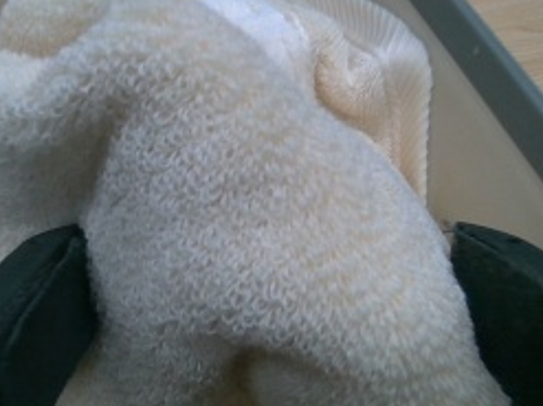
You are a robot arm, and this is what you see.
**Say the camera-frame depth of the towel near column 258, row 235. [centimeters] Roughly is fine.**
7

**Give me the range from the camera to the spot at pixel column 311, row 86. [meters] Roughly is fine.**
0.16

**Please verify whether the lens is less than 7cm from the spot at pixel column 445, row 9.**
no

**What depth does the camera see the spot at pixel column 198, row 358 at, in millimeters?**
79

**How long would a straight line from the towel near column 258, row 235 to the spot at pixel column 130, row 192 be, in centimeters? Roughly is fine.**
2

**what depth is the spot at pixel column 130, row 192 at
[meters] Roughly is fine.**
0.08

